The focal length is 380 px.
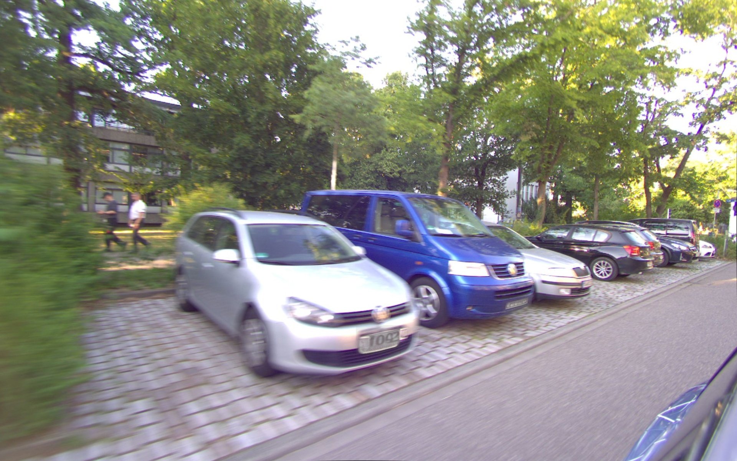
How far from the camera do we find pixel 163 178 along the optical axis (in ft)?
101

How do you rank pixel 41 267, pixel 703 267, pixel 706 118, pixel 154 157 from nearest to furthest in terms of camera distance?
1. pixel 41 267
2. pixel 703 267
3. pixel 706 118
4. pixel 154 157

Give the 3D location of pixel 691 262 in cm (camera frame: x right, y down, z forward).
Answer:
(1290, 139, 1498)

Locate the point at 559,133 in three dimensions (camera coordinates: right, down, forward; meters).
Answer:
(8.35, -3.81, 16.23)

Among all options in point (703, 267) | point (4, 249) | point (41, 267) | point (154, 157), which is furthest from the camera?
point (154, 157)

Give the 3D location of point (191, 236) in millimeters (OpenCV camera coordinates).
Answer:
(-2519, 146, 5570)

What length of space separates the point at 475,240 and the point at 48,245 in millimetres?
5765

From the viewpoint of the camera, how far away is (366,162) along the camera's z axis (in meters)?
39.1

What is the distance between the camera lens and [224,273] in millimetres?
4225

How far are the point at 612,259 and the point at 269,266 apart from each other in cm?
971

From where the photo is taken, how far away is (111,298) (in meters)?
5.66

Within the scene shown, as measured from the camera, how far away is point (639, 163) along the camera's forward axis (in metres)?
19.5

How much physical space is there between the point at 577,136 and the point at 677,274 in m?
5.80

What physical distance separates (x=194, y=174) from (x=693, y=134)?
28.4 m

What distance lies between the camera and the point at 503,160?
25815mm

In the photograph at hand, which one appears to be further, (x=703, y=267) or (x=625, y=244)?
(x=703, y=267)

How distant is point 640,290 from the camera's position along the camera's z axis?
28.0ft

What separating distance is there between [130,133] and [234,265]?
39.4 m

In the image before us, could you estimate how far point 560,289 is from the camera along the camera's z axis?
653 cm

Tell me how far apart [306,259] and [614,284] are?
8.46m

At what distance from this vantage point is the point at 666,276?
10.9m

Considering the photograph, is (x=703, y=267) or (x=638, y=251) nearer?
(x=638, y=251)
